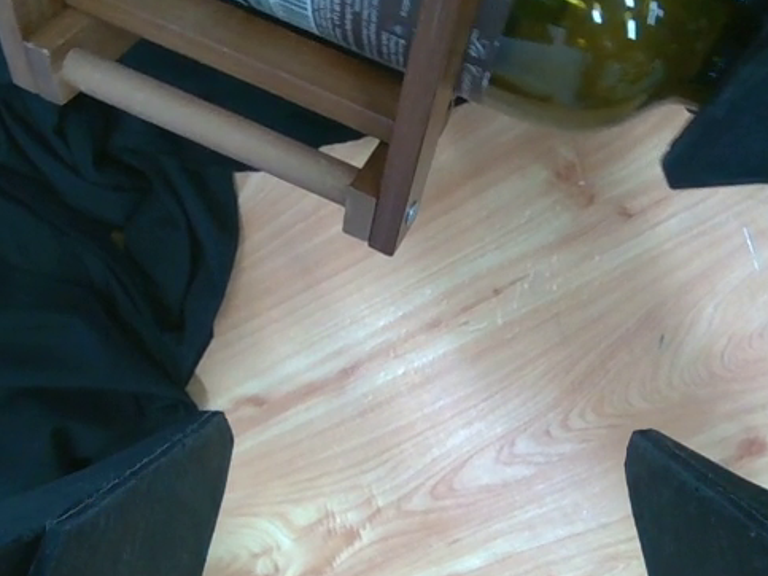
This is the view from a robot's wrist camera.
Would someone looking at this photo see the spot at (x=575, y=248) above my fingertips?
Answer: Yes.
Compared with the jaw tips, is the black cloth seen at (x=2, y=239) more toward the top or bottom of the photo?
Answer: Top.
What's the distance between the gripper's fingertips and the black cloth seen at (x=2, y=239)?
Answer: ~29.8 centimeters.
